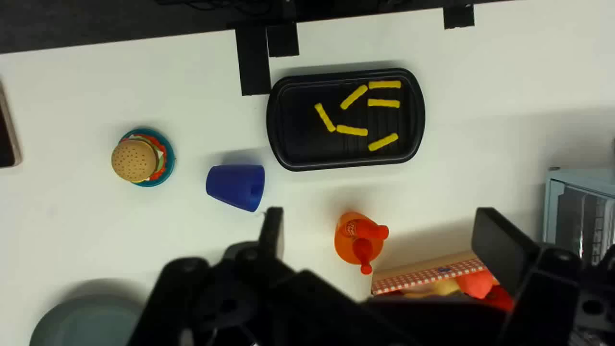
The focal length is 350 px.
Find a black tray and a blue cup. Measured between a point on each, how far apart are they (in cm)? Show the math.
Black tray: at (310, 148), depth ≈ 59.9 cm
Blue cup: at (236, 180), depth ≈ 55.1 cm
Difference in the image plane ≈ 12.9 cm
Depth difference = 59.9 - 55.1 = 4.8 cm
Total distance = √(difference in the image plane² + depth difference²) = √(12.9² + 4.8²) = 13.8 cm
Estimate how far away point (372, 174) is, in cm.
61.5
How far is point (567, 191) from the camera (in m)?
0.565
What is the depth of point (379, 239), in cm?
52.1
